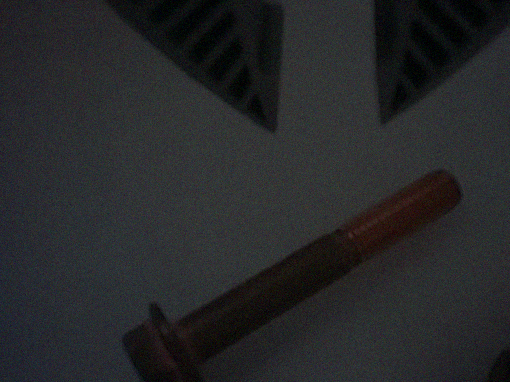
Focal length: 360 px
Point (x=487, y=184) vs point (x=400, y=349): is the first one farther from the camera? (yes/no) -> no
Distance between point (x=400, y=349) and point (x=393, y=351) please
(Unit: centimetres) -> about 0.4 centimeters
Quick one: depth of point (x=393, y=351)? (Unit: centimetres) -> about 22.8 centimeters
